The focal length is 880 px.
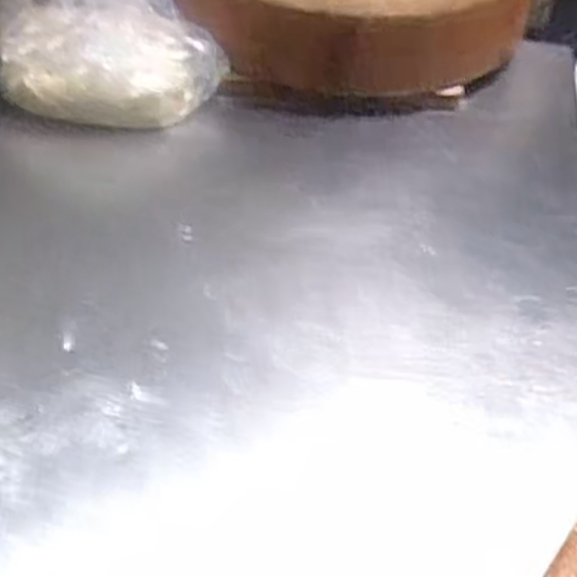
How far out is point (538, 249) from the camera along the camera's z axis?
79.3 cm

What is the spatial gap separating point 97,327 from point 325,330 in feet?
0.583

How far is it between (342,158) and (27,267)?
1.067 feet

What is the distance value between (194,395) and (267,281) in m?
0.131

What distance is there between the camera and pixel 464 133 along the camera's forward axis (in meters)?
0.916

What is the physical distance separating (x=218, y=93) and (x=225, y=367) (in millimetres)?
356

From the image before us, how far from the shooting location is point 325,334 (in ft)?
2.281

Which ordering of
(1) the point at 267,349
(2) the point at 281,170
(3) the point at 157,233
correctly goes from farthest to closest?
(2) the point at 281,170 → (3) the point at 157,233 → (1) the point at 267,349

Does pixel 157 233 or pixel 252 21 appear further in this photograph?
pixel 252 21

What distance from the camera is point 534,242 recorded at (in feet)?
2.622

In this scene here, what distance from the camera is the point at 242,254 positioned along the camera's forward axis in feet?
2.467

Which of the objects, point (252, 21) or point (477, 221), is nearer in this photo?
point (477, 221)

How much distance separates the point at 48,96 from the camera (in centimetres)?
87.5

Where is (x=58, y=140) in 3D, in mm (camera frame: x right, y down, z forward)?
(-232, -149, 884)

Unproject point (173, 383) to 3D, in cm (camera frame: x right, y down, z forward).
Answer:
(-8.5, 7.0, 64.7)

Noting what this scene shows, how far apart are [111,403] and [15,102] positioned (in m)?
0.395

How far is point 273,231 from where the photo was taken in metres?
0.773

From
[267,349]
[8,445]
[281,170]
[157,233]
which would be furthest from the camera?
[281,170]

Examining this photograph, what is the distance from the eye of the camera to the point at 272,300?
0.714m

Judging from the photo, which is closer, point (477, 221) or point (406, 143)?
point (477, 221)

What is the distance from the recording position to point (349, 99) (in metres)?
0.906

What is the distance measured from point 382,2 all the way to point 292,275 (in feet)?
1.118

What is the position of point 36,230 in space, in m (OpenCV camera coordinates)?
(-0.221, -0.051, 0.767)
